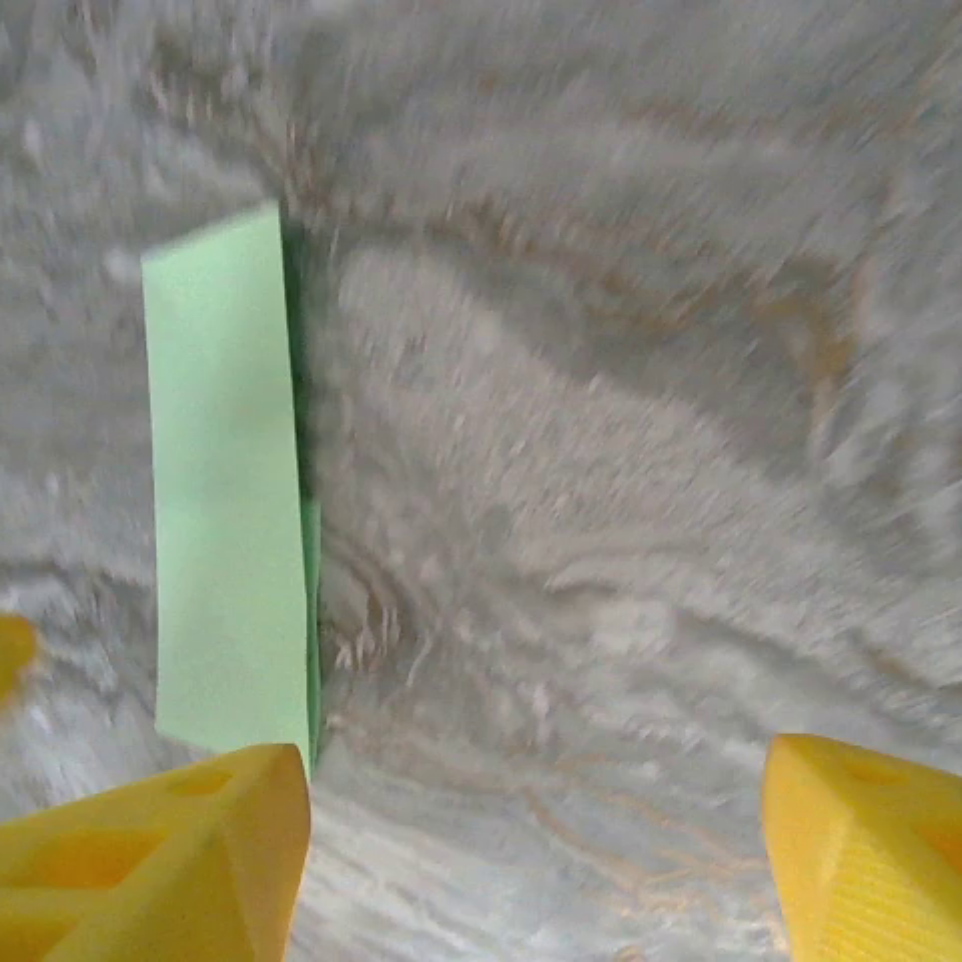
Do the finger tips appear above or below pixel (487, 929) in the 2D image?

above

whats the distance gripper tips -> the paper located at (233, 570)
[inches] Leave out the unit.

9.2

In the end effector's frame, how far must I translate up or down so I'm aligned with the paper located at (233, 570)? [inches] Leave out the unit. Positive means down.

3.4

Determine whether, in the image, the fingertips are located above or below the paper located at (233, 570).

below

